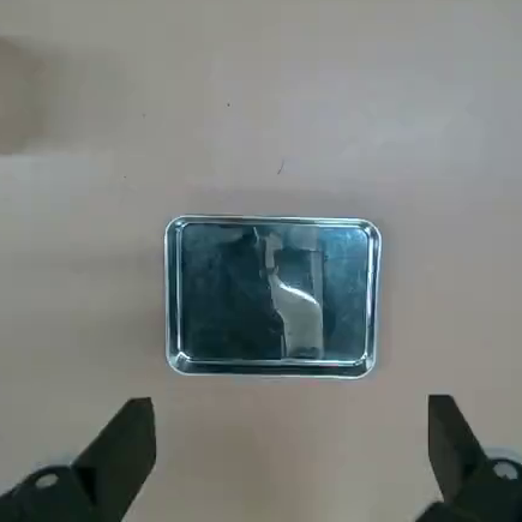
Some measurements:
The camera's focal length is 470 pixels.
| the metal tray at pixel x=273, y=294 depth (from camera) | 23.2 inches |
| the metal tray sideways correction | left 2.1 inches |
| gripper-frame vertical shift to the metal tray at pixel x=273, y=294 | down 2.7 inches |
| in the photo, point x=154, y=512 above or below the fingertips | below |
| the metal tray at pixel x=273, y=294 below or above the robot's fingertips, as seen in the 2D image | above |
